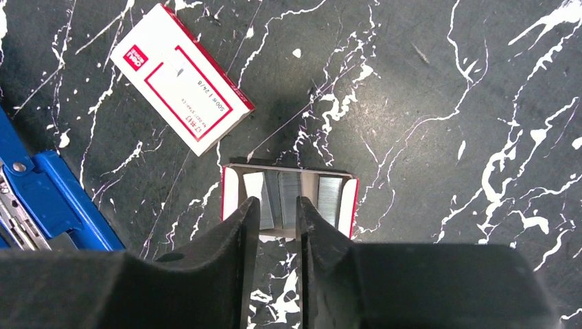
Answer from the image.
Measured at the fingertips, my distance to the blue stapler is one hundred twenty-eight millimetres.
In this image, the depth of the red-and-white box near (160, 56) is roughly one hundred fifty millimetres.
The sideways correction needed to align the end effector with the red-and-white box near (160, 56) is fifty-eight millimetres to the left.
